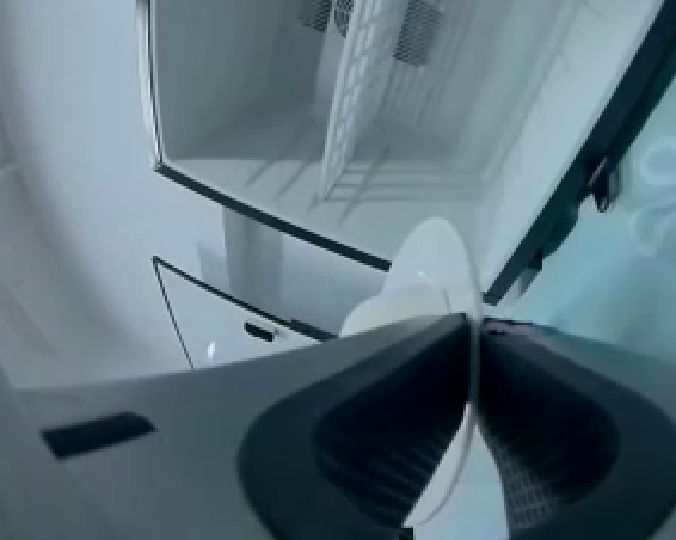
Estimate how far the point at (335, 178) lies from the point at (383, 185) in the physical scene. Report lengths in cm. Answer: ~6.8 cm.
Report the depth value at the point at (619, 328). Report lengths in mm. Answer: ~204 mm.
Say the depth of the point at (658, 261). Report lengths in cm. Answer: ~17.1 cm.
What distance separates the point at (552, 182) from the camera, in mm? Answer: ~266 mm.
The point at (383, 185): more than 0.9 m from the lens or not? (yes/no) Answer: No.
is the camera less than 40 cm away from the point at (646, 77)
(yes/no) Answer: Yes.
